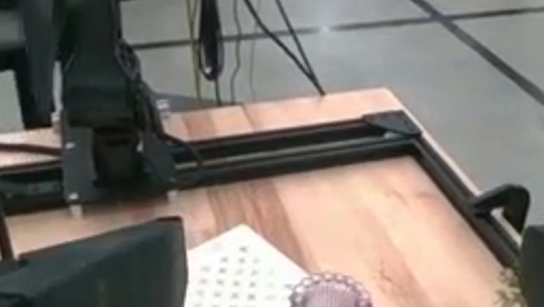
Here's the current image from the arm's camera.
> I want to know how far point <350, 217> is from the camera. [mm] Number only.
775
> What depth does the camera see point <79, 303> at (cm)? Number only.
7.2
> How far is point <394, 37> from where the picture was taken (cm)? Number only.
358.8
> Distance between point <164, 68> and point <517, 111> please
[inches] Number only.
61.6
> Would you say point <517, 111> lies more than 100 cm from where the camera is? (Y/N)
Y.
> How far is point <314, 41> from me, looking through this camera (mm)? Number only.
3513
